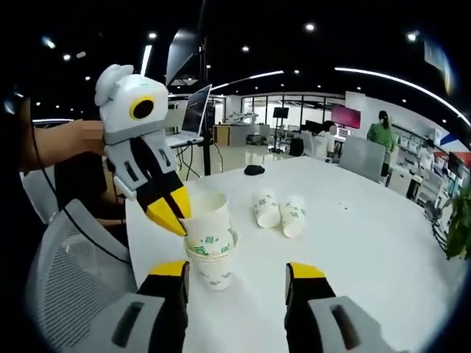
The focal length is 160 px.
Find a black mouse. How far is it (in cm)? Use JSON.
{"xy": [253, 170], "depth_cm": 68.3}
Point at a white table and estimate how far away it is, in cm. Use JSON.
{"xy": [353, 250], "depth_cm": 27.1}
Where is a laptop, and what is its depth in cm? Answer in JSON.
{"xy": [192, 112], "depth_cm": 70.5}
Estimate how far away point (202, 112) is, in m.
0.581
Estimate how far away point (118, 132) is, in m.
0.115
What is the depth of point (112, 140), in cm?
11.9
